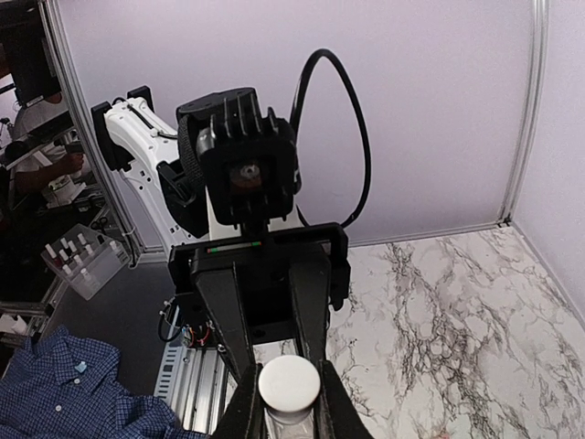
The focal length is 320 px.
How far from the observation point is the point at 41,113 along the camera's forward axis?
27.15 inches

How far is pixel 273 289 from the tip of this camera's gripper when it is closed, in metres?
0.07

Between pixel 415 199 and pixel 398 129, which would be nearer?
pixel 398 129

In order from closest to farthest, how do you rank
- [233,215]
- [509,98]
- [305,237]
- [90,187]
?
[233,215] → [305,237] → [509,98] → [90,187]

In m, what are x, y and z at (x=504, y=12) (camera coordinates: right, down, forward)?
(0.458, -0.427, 0.448)

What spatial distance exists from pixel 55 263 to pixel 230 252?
86.0 centimetres

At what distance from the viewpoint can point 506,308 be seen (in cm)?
49.9

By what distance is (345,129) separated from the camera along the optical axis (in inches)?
24.48

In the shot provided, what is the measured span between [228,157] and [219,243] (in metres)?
0.07

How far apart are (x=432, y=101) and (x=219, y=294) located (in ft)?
2.03

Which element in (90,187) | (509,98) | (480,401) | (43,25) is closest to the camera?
(480,401)

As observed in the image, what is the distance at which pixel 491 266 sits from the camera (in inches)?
23.38

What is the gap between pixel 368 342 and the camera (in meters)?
0.51

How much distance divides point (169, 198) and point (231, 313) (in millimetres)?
192

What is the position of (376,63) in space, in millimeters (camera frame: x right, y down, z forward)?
(176, -295, 540)

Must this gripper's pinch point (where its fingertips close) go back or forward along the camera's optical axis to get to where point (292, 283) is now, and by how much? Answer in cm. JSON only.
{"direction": "forward", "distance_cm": 5.5}

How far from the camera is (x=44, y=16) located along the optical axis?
0.43 m

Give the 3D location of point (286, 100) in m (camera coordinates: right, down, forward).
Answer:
(0.004, -0.229, 0.590)

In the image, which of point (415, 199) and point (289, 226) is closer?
point (289, 226)

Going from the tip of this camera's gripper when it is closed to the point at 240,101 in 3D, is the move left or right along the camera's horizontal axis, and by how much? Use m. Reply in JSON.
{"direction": "left", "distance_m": 0.018}

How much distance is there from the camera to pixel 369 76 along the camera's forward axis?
0.56 m

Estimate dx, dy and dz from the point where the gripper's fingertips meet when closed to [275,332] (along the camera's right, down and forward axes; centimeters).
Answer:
(-0.7, 1.7, 8.8)

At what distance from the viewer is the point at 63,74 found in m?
0.52

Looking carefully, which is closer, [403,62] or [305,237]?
[305,237]

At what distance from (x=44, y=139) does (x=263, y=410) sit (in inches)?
37.24

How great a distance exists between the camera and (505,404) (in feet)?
1.17

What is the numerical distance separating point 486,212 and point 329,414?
86.3cm
